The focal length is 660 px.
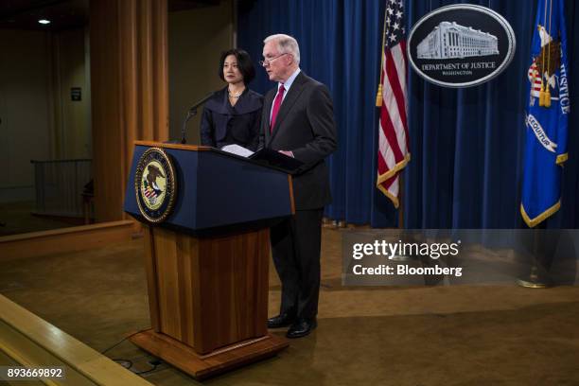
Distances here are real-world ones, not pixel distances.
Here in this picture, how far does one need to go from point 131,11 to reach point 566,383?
4557 mm

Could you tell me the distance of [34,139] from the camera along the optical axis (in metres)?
10.3

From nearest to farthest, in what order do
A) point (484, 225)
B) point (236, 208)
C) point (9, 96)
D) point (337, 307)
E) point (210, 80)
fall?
point (236, 208) → point (337, 307) → point (484, 225) → point (210, 80) → point (9, 96)

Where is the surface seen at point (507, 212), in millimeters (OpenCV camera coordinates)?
(1687, 150, 5078)

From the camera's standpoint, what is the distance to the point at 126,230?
585 centimetres

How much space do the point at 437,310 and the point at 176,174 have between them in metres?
1.89

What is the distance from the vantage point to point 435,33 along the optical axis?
4.86 meters

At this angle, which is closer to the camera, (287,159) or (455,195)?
(287,159)

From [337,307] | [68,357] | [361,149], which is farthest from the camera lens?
[361,149]

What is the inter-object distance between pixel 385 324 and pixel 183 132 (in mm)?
1544

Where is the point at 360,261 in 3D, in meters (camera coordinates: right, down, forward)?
(0.56, 0.54, 5.13)

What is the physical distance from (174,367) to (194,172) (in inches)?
36.0

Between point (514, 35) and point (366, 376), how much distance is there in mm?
2865

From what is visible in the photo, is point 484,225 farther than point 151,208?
Yes

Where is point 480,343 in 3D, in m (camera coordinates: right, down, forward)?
(0.93, 0.73, 3.20)

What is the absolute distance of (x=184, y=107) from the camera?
8.05 meters

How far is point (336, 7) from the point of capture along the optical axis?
613 centimetres

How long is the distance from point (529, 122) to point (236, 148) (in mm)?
2292

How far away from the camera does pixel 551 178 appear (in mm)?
4195

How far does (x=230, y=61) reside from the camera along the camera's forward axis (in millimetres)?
3568

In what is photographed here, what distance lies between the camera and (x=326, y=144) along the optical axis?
3.06 meters

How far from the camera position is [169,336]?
2.92m

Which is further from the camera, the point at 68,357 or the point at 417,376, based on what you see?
the point at 417,376
